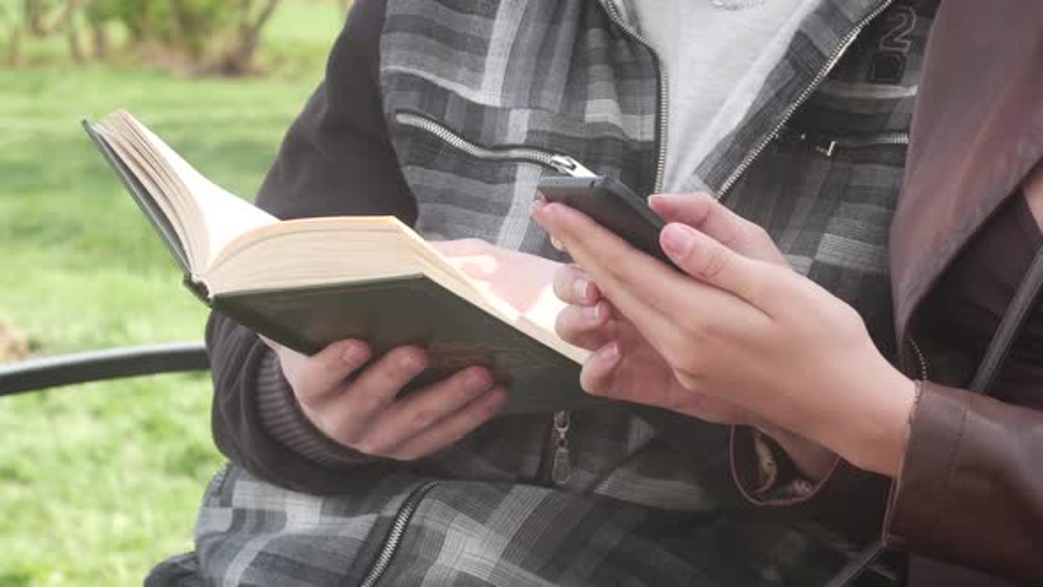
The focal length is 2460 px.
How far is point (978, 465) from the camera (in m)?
1.07
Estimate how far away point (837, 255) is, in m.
1.25
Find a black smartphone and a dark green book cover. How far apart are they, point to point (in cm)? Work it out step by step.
Black smartphone: at (610, 209), depth ~ 104.1 cm
Dark green book cover: at (386, 320), depth ~ 115.0 cm
Offset across the image ~ 11.2 cm
Depth offset = 115.0 - 104.1 = 10.9 cm
Distance = sqrt(offset across the image**2 + depth offset**2) = sqrt(11.2**2 + 10.9**2) = 15.6 cm
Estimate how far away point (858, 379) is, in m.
1.06
